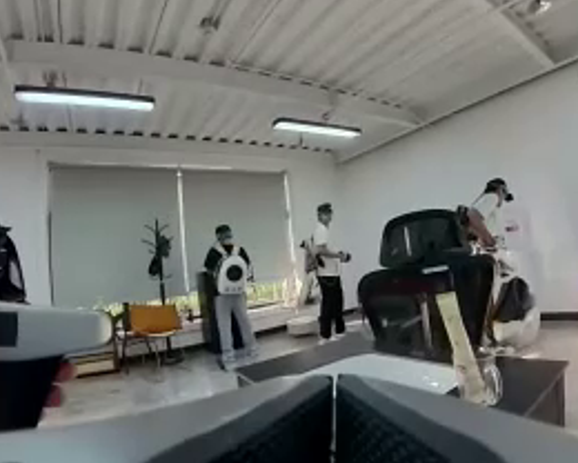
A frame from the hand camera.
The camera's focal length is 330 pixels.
Tell which is farther away: pixel 52,290 or pixel 90,390. Return JSON.
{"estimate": "pixel 52,290"}
Tell which is farther away: pixel 272,341 or pixel 365,205. Return JSON.
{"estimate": "pixel 365,205"}
Tell which is farther away: pixel 43,103 or pixel 136,148. Return JSON.
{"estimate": "pixel 136,148"}
depth of pixel 63,99
I need it in meters. Return JSON.
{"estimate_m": 2.51}
Length of the straight line joining pixel 136,148 and pixel 52,290? I need it in meters. Return JSON.
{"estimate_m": 2.12}
Let me check the distance from pixel 43,103 to pixel 63,99. I need it in meters. Return JSON.
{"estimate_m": 1.05}
